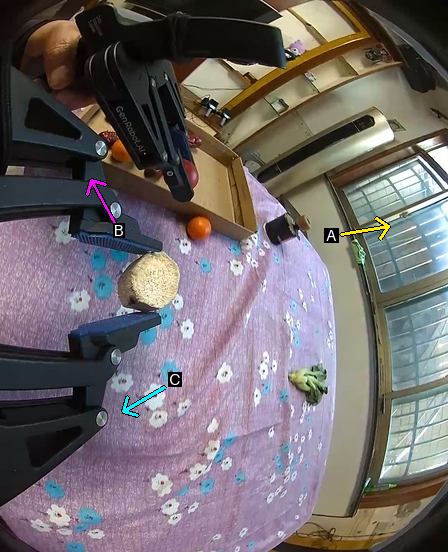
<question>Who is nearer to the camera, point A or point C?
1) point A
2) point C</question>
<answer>2</answer>
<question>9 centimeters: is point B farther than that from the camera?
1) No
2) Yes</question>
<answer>1</answer>
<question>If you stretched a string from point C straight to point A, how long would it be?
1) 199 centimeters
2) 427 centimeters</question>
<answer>1</answer>
